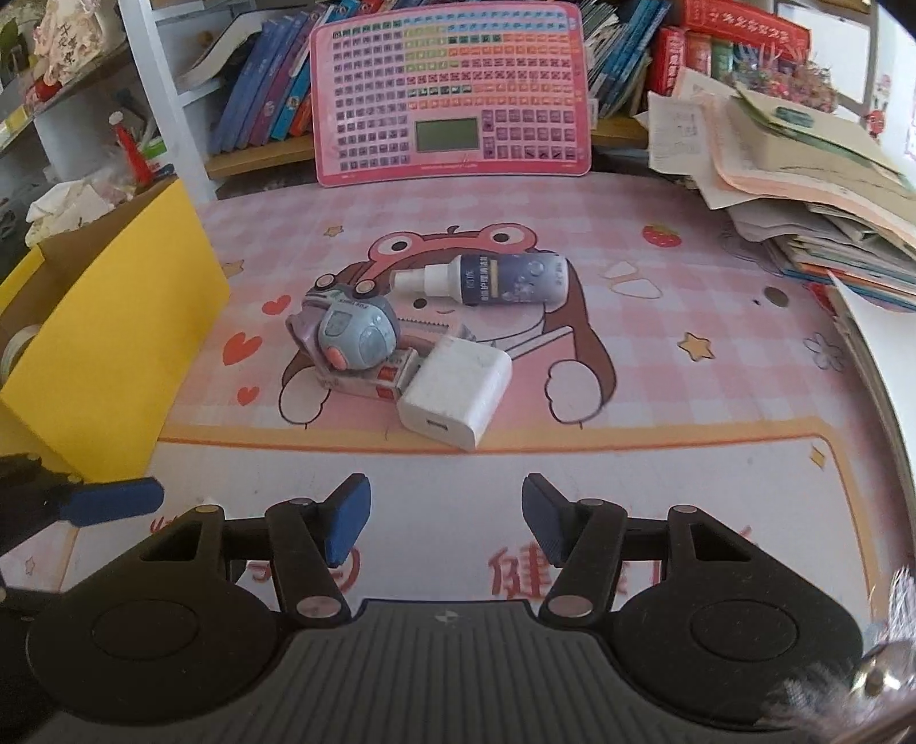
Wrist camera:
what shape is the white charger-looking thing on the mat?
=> It's a squarish block with rounded edges.
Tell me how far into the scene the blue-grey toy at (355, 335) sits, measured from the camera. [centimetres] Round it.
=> 21
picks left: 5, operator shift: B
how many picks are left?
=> There are 5 picks left.
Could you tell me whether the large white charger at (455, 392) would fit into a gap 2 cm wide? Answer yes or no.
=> no
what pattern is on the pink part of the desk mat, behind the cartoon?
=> pink and white checks
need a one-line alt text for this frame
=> A black gripper faces a small toy, a white adapter and a bottle on a cartoon desk mat, with books behind.
